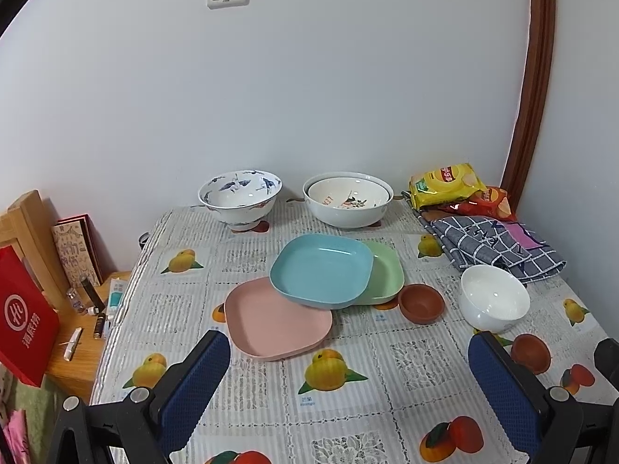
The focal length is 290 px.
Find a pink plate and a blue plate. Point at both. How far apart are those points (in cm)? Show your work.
Pink plate: at (270, 328), depth ≈ 37.9 cm
Blue plate: at (319, 271), depth ≈ 43.2 cm
Difference in the image plane ≈ 10.0 cm
Depth difference = 43.2 - 37.9 = 5.3 cm
Distance = √(difference in the image plane² + depth difference²) = √(10.0² + 5.3²) = 11.3 cm
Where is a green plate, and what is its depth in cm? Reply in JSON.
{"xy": [387, 276], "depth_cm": 48.4}
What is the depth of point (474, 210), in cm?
64.7
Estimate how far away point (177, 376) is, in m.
0.07
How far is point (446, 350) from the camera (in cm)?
37.4
